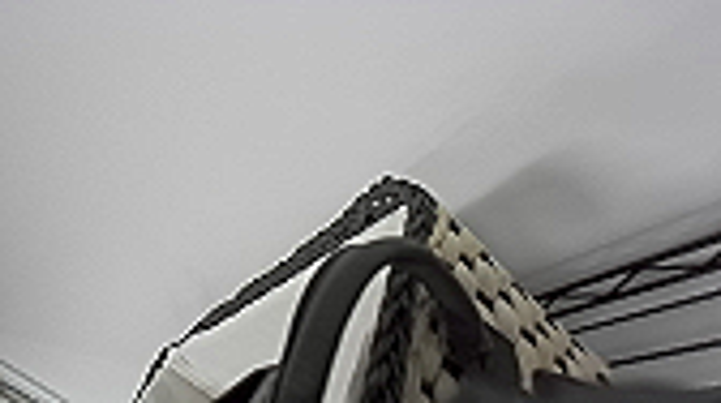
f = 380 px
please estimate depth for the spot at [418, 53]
The spot at [418, 53] sits about 26.7 cm away.
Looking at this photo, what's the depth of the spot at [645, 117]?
About 24.2 cm from the camera.
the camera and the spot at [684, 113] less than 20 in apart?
yes
